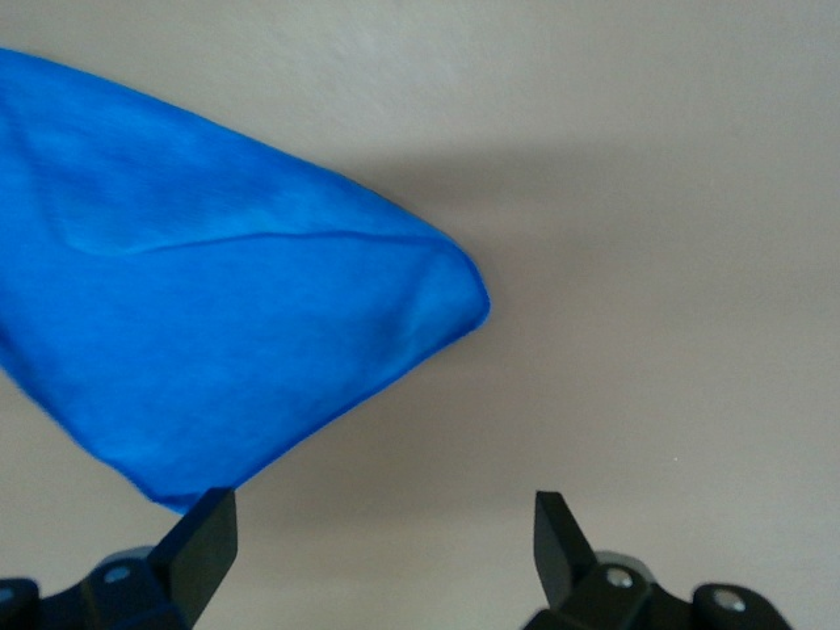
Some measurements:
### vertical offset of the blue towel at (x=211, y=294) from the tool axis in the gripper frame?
0.055 m up

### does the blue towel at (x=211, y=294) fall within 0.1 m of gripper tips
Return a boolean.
false

